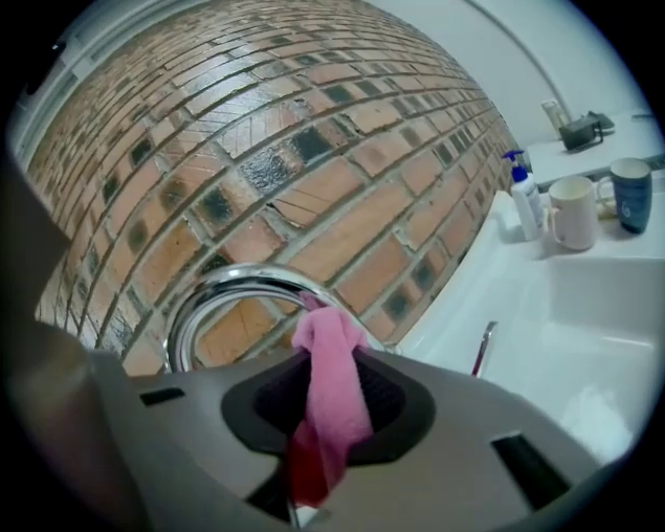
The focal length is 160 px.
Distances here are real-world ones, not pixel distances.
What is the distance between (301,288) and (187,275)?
5.79 inches

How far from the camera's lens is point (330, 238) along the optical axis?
0.187 meters

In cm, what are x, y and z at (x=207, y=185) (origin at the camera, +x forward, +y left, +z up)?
(14.6, 14.7, 9.4)

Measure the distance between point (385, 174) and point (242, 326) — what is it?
27.6cm

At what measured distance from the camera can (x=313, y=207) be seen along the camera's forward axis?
18.0 centimetres

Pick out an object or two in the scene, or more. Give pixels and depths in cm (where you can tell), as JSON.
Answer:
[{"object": "dark blue mug", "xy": [629, 193]}, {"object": "pink cloth", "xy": [330, 392]}, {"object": "curved chrome faucet", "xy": [223, 291], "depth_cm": 8.2}, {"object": "soap pump bottle", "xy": [527, 200]}, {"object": "thin chrome lever", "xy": [483, 350]}, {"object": "white mug", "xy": [572, 211]}]

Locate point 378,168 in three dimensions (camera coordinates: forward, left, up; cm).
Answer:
(20.1, -6.6, 14.0)

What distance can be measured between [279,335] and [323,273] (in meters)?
0.092

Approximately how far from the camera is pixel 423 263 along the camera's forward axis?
22.6 cm

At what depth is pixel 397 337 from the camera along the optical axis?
0.218m

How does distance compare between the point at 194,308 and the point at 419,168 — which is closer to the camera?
the point at 194,308

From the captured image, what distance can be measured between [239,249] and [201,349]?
5.35 inches

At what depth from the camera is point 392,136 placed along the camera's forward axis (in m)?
0.206

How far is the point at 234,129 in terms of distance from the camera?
5.80 inches

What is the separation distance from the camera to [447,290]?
9.21 inches

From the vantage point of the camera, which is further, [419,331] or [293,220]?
[419,331]

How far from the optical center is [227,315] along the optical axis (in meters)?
0.159

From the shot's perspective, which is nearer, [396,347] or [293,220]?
[293,220]
